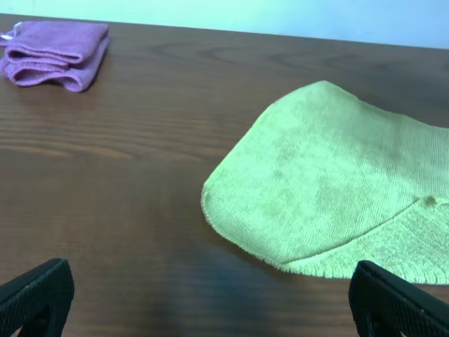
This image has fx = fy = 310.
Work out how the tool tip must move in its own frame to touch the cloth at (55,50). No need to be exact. 0.19m left, then 0.04m up, then 0.32m forward.
